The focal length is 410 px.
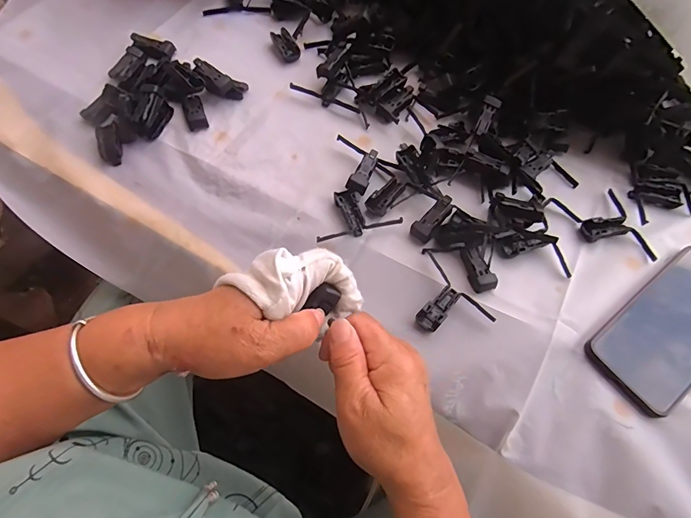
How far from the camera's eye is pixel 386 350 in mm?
260

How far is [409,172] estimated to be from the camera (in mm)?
422

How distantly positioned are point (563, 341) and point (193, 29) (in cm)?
53.8

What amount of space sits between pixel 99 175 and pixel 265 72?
0.718 ft

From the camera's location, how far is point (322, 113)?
46.5 cm

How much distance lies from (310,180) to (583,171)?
0.29 m

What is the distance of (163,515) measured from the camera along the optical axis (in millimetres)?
241

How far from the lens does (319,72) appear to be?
1.533 feet

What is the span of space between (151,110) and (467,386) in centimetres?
40.3

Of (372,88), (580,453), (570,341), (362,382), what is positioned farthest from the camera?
(372,88)

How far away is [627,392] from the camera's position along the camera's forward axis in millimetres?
347

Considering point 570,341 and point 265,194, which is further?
point 265,194

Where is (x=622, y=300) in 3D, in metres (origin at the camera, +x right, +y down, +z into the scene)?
(0.252, 0.037, 0.378)

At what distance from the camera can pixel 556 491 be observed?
0.32 meters

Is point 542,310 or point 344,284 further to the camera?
point 542,310

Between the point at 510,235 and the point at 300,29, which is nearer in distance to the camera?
the point at 510,235

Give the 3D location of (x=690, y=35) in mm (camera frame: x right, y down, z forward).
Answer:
(305, -198, 367)

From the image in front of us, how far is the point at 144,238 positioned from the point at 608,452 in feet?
1.44

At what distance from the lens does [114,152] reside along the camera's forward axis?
419mm

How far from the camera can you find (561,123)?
442 mm

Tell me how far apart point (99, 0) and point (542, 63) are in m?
0.53

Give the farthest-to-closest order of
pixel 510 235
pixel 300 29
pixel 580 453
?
pixel 300 29 > pixel 510 235 > pixel 580 453

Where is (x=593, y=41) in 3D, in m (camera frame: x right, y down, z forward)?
(0.237, -0.208, 0.396)
